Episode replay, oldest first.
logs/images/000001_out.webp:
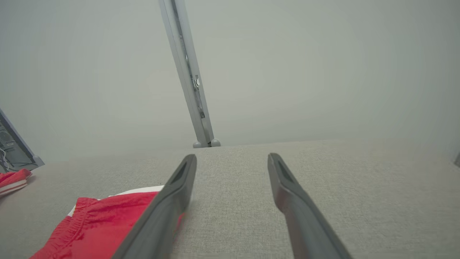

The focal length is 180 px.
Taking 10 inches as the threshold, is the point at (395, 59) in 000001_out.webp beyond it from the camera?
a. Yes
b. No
a. Yes
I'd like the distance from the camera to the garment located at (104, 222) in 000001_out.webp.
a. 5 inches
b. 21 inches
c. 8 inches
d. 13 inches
c. 8 inches
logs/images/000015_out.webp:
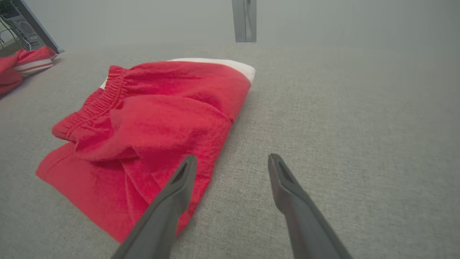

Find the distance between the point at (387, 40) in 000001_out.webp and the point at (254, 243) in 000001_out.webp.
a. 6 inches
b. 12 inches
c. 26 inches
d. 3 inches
c. 26 inches
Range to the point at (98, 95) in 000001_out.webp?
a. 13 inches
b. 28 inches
b. 28 inches
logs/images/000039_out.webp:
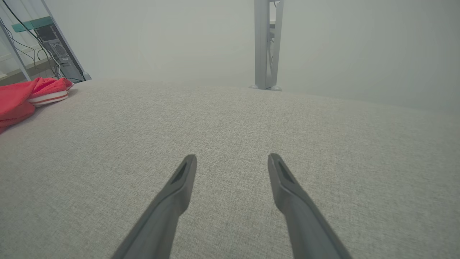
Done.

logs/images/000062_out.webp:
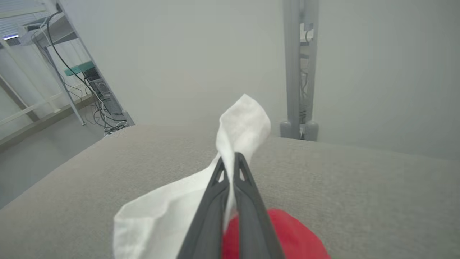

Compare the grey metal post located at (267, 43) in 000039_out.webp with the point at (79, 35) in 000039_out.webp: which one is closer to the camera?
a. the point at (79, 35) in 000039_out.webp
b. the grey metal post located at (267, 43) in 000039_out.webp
b. the grey metal post located at (267, 43) in 000039_out.webp
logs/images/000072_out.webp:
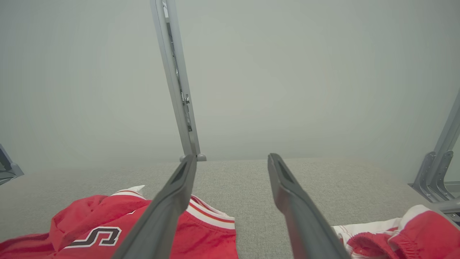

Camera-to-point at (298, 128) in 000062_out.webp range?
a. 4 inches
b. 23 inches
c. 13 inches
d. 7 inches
b. 23 inches
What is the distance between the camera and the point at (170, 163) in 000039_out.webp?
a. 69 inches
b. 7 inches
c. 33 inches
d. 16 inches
b. 7 inches
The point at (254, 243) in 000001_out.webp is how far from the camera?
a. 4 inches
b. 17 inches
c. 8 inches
c. 8 inches
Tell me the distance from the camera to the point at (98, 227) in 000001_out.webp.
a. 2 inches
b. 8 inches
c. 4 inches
b. 8 inches
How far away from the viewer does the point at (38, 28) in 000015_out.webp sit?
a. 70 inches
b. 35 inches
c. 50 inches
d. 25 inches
b. 35 inches
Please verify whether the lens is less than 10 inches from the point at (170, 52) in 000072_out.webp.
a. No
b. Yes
a. No
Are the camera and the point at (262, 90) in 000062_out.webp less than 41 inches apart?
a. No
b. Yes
b. Yes
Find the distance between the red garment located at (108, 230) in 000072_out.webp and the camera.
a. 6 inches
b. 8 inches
b. 8 inches
